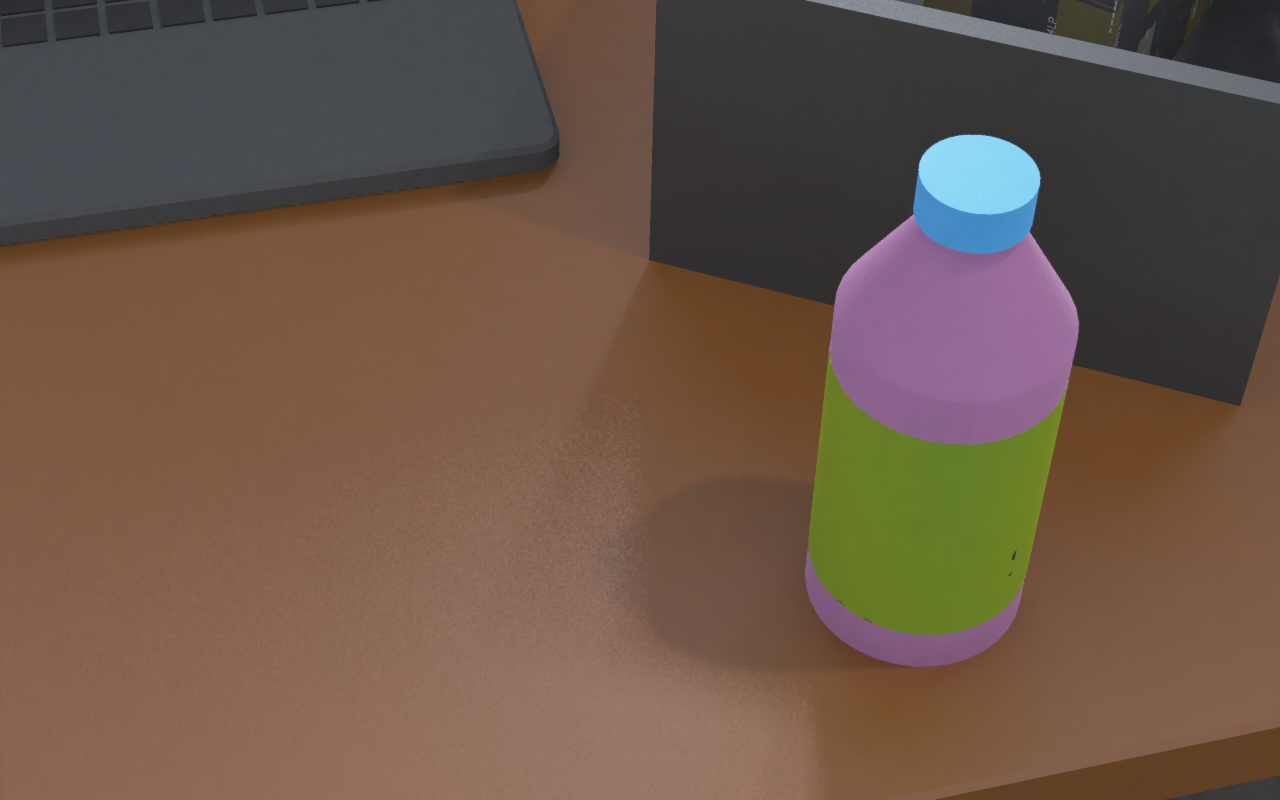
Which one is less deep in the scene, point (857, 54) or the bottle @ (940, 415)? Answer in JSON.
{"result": "bottle @ (940, 415)"}

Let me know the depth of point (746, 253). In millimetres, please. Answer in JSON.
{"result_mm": 760}

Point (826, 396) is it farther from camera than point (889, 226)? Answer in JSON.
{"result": false}

